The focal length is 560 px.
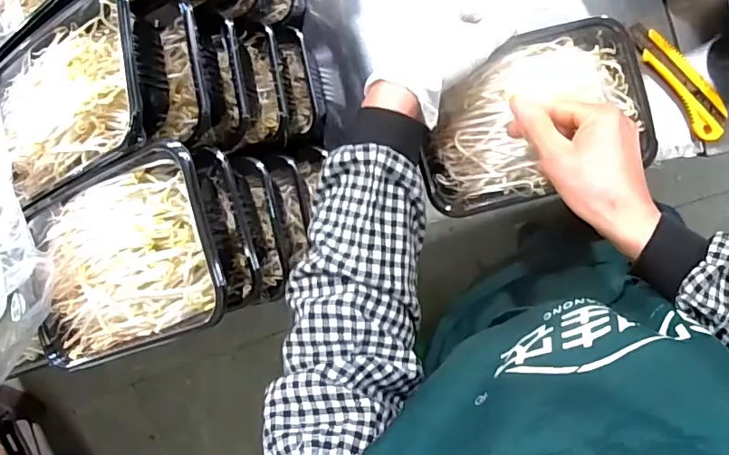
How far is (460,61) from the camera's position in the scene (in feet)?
1.263

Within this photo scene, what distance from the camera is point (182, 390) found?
170.7cm

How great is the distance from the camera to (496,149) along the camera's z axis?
1.421 ft

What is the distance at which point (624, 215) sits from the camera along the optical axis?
322 millimetres

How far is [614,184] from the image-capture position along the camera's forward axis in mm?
326
